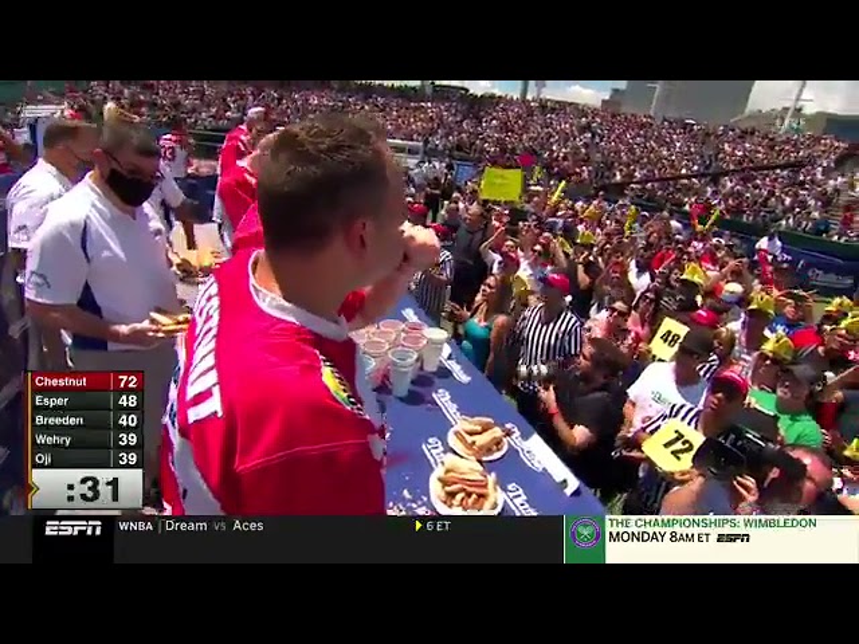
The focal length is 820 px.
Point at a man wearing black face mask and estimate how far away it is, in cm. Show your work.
Pixel: (110, 270)
Opposite edges: (105, 125), (148, 471)
Apparent span = √((148 − 105)² + (471 − 125)²) = 349 px
Actual span ≈ 106.0 cm
Distance from the camera = focal length × actual span / apparent span = 820 × 106.0 / 349 = 249.1 cm
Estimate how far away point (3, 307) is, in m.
2.657
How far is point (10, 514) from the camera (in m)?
2.353
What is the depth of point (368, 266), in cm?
187.5
